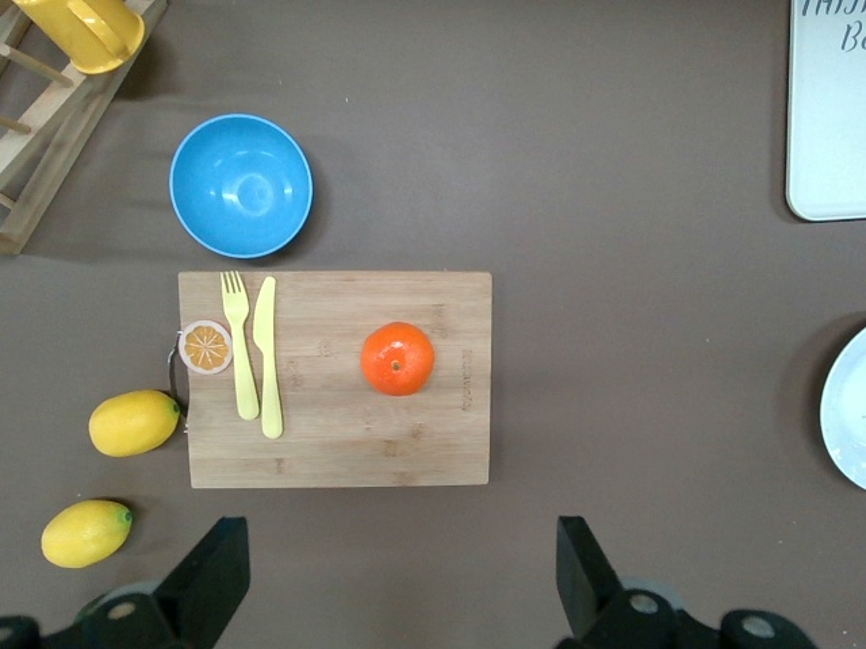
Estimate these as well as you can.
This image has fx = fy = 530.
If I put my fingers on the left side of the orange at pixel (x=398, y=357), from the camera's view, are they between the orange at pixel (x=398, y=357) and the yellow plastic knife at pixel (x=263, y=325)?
yes

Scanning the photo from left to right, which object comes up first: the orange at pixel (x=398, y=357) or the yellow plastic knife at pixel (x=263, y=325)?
the yellow plastic knife

